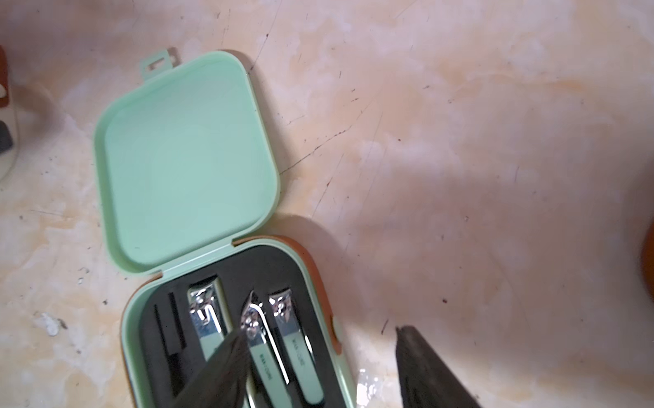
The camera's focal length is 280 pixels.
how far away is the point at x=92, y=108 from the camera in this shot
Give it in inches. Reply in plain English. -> In camera coordinates, the point at x=92, y=108 has a depth of 7.2 in.
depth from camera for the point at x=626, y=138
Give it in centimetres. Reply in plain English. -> Relative to the camera, the point at x=626, y=138 sits at a depth of 14.4 cm.
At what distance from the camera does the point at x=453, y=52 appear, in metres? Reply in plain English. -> From the viewpoint of this photo, the point at x=453, y=52 is 0.158 m away.
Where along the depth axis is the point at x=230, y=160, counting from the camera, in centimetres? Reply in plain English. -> The distance between the lens and the point at x=230, y=160 is 16.6 cm.
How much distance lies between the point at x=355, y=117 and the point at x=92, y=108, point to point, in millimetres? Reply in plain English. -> The estimated distance from the point at x=92, y=108 to the point at x=355, y=117 is 180 mm.
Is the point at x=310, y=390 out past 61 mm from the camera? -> yes
